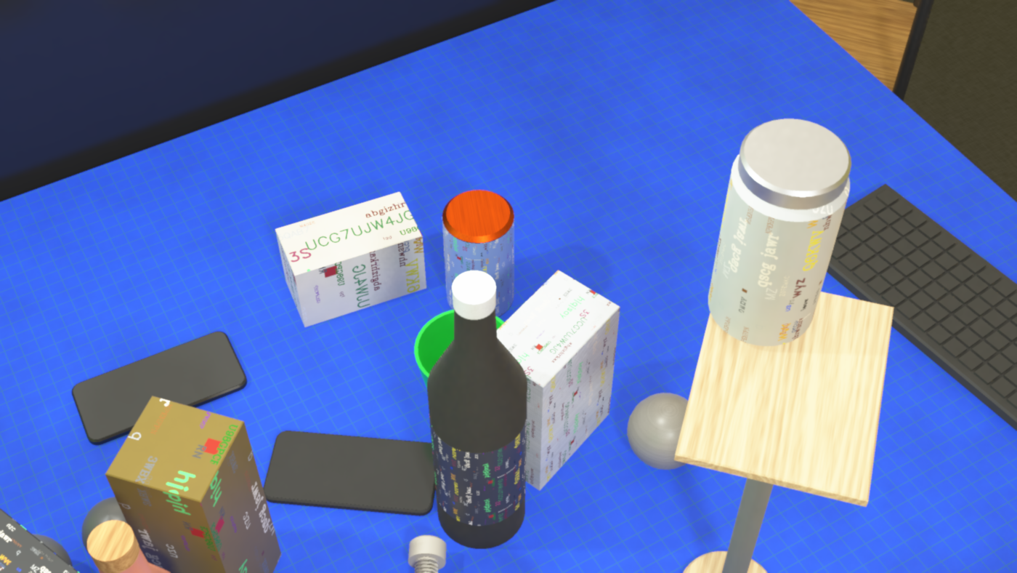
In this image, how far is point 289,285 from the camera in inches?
49.89

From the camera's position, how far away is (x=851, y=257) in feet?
4.222

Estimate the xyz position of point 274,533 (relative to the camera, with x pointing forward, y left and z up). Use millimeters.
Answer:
(1066, 192, -203)

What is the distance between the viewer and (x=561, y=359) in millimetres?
1032

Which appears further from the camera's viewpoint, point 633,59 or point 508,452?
point 633,59

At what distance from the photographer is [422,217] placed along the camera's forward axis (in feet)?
4.411

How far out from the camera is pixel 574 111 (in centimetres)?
144.7

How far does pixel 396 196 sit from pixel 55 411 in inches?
14.68

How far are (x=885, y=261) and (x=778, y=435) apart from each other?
1.772 feet

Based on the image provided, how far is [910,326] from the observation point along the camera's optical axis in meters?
1.235

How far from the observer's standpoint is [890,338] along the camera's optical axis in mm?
1243

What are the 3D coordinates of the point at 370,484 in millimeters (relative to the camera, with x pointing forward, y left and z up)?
(1131, 120, -173)

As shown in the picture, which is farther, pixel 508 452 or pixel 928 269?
pixel 928 269

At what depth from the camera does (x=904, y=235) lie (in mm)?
1309

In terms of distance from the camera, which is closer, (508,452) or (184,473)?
(184,473)

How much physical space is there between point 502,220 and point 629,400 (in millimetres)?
203

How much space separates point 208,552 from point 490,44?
76.6cm
